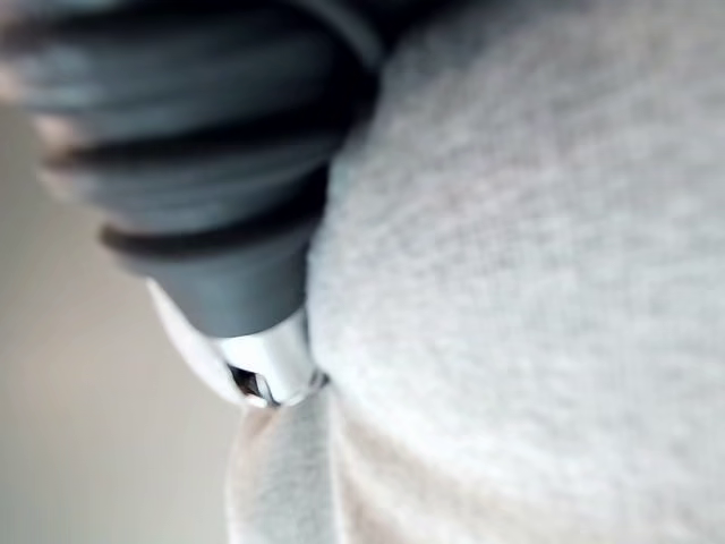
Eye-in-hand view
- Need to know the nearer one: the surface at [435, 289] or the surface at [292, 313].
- The surface at [435, 289]
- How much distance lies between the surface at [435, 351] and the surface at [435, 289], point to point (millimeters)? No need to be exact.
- 12 mm
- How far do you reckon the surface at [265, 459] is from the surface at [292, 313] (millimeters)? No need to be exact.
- 42 mm
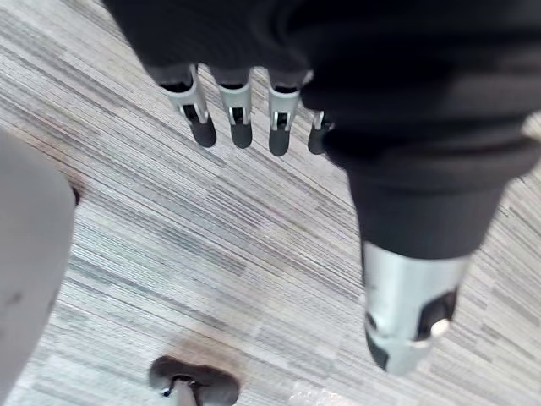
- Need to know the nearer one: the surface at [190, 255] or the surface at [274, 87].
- The surface at [274, 87]
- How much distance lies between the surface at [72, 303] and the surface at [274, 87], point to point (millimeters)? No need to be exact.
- 558 mm
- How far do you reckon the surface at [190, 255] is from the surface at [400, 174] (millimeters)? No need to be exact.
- 500 mm
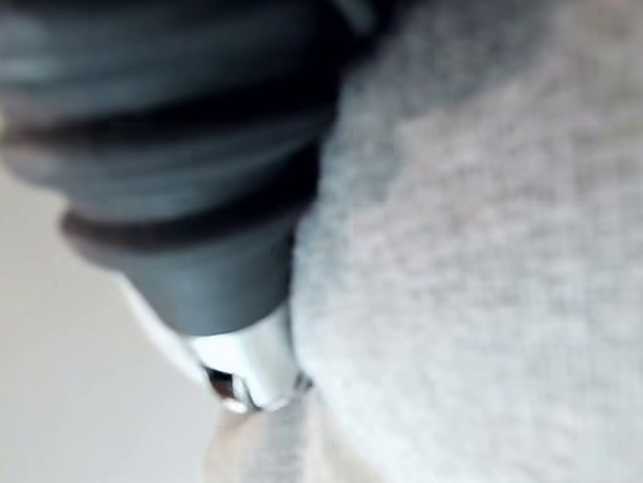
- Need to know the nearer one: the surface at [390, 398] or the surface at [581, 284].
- The surface at [581, 284]
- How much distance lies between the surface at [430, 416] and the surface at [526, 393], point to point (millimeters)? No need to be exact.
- 19 mm
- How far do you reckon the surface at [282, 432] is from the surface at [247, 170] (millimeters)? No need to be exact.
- 69 mm
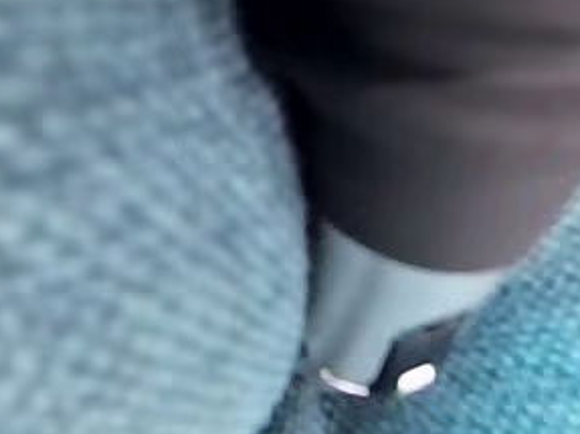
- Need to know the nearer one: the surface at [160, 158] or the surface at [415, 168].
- The surface at [160, 158]
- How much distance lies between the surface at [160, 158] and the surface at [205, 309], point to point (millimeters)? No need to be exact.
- 18 mm
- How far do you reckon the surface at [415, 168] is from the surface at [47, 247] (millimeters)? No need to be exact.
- 50 mm
